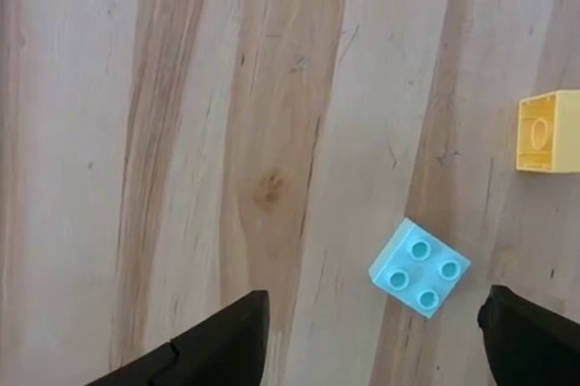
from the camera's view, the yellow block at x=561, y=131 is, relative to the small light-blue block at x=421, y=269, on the right.
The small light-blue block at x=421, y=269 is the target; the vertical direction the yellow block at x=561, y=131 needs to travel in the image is down.
